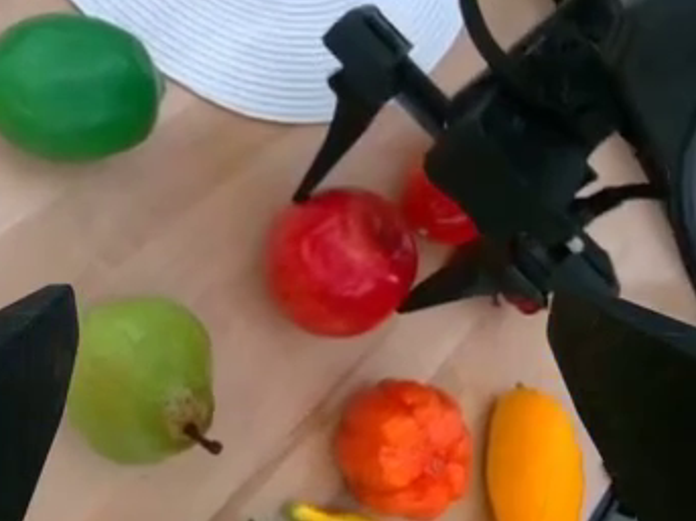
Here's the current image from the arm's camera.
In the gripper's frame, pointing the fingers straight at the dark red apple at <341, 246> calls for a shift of 0.035 m to the right and 0.080 m down.
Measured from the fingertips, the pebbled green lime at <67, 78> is 0.207 m away.
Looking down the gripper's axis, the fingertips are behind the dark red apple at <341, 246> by 0.205 m.
